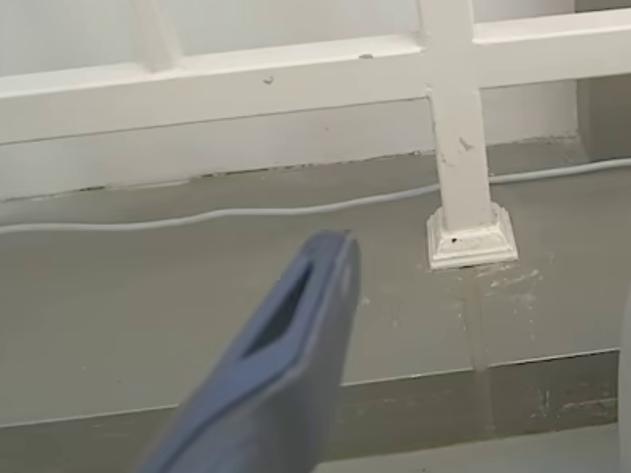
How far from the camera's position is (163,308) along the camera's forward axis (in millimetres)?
670

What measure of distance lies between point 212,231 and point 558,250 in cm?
31.9

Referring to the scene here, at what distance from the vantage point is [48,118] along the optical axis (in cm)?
60.6

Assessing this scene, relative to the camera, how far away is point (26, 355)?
0.65 m

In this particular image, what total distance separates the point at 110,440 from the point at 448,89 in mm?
344

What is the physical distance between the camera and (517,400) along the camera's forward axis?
547 millimetres

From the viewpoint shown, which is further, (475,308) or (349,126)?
(349,126)

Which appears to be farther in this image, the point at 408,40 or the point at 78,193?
the point at 78,193

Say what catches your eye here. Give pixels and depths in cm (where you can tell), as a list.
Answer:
- white railing (453, 48): 55.0 cm
- floor cable (102, 228)

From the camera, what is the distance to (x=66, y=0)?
2.715 feet

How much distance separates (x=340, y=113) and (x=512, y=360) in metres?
0.40

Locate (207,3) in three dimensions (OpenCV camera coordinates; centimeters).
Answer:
(-10.7, -23.6, 81.6)

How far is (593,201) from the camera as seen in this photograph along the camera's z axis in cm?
67.2

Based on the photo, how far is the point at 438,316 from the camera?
0.59 metres

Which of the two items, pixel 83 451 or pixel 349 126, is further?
pixel 349 126

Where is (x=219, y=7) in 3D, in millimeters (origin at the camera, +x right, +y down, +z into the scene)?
(-96, -233, 817)

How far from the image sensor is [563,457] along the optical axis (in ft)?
1.78

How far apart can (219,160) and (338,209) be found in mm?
208
